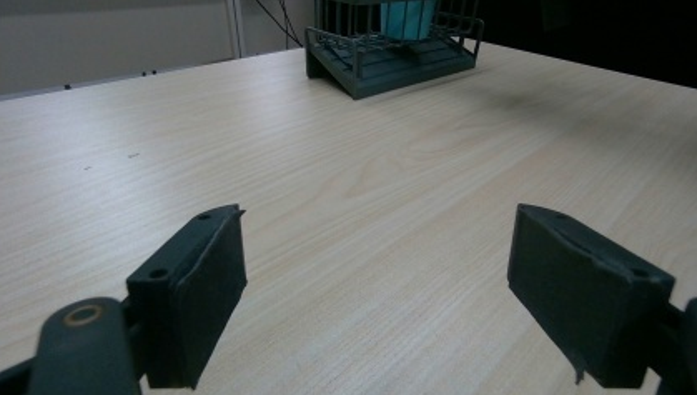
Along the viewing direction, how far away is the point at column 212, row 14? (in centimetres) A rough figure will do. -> Approximately 152 centimetres.
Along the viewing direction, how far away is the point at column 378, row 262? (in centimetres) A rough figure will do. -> Approximately 20 centimetres.
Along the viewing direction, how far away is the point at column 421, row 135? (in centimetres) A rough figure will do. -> Approximately 34 centimetres.
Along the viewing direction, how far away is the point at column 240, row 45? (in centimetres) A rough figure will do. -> Approximately 165 centimetres.
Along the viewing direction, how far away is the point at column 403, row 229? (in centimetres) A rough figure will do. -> Approximately 23 centimetres.
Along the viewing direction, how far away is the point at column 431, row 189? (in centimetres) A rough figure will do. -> Approximately 27 centimetres.
